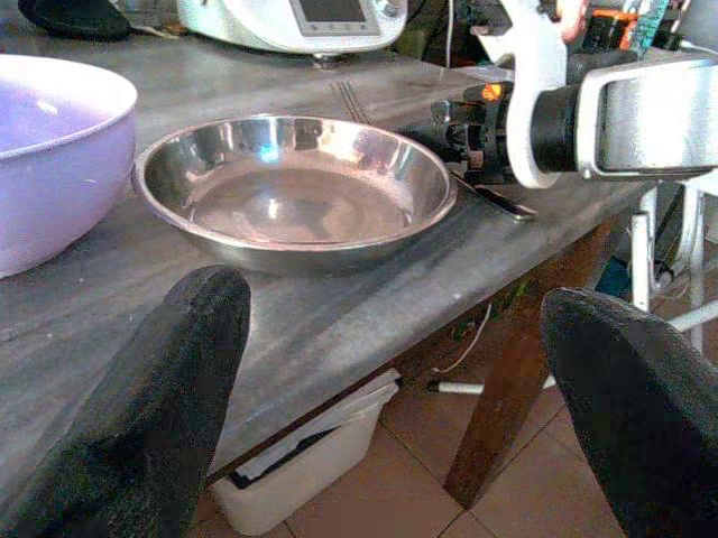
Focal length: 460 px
As seen in the photo, which lies farther from the camera: point <466, 151> or point <158, 40>?
A. point <158, 40> B. point <466, 151>
=> A
Could you check if the steel bowl at <296, 189> is closer to the camera than 10 centimeters?
A. Yes B. No
=> B
How far from the camera would you say point <128, 20> is?
A. 84 centimeters B. 57 centimeters
=> B
If you measured from the camera, would point <381, 157> or point <21, 178> be closer?
A. point <381, 157> B. point <21, 178>
=> B
How far is the steel bowl at <296, 189> from point <128, 20>?
A. 5 centimeters B. 10 centimeters C. 48 centimeters D. 22 centimeters
=> C
